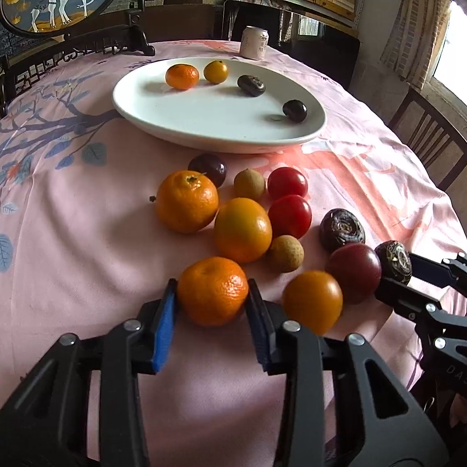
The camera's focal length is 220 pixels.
Query: Is the small orange fruit at <211, 287> less broad than 5 cm? (Y/N)
Result: Y
Query: vertically in the picture, does the white plate at <207, 117> go down or up to reach the small orange fruit at <211, 287>?
Result: down
Query: If the small orange fruit at <211, 287> is the reference, is the white plate at <207, 117> farther from the camera or closer?
Result: farther
